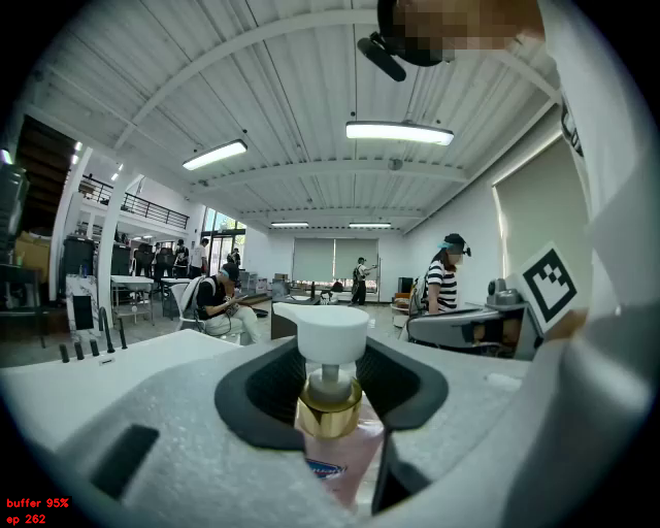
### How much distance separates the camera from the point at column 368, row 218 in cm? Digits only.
473

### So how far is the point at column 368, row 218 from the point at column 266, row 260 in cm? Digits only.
381

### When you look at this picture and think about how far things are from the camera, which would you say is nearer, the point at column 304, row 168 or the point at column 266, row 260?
point at column 304, row 168

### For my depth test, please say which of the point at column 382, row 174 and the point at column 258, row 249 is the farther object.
point at column 258, row 249

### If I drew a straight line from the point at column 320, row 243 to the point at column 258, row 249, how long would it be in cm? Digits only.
232

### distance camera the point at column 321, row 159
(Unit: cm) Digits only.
225

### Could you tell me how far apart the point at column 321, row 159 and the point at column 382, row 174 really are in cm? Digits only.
114

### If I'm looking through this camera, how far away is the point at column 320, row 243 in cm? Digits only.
527

